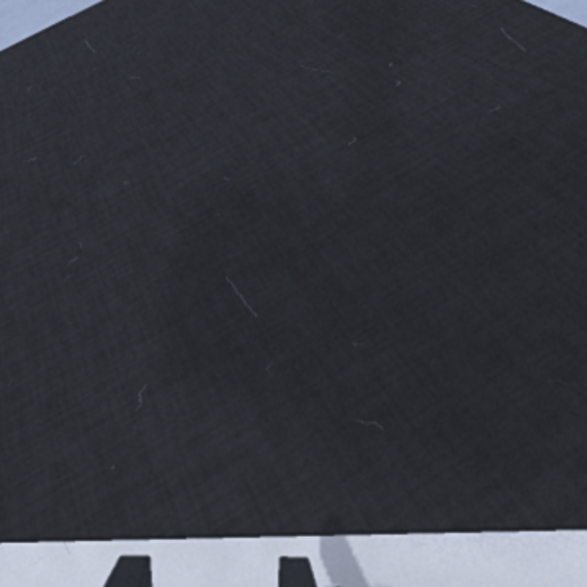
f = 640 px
Q1. How far back from the lens is the spot at pixel (138, 167)? A rough figure will do.
A1. ~34cm.

Q2. How far back from the lens is the spot at pixel (417, 241)? A rough figure will do.
A2. ~26cm.

Q3. How far back from the lens is the spot at pixel (210, 233)? A rough figure will do.
A3. ~29cm.

Q4. How far back from the lens is the spot at pixel (586, 443)? A rough figure will do.
A4. ~19cm.

